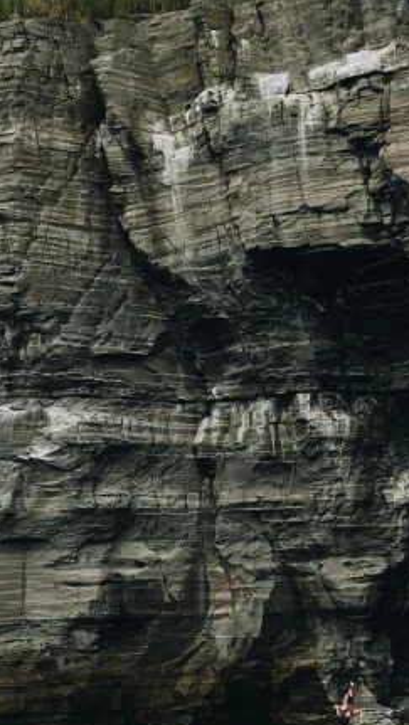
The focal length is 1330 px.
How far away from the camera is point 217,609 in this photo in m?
29.6

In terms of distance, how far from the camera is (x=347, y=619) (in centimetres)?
2877

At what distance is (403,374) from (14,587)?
953 cm

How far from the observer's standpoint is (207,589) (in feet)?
97.9

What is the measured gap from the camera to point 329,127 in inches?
1067

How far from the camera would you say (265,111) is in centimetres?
2792

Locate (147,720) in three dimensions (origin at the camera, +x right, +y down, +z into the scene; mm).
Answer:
(-1208, 7649, 28871)

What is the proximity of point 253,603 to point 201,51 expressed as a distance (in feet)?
40.7

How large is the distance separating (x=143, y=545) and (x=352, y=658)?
17.0 feet

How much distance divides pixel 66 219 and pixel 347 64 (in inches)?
295

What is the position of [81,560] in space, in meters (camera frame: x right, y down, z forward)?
(-2.65, 4.30, 29.26)

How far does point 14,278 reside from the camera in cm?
2973

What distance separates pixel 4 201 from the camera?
30.0m

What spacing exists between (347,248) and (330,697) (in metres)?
9.56

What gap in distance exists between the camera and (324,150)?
2719cm

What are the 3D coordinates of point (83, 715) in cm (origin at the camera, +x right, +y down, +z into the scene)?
(-254, 745, 2861)

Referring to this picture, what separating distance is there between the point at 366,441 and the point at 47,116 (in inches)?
409

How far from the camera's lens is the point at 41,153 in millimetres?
30371
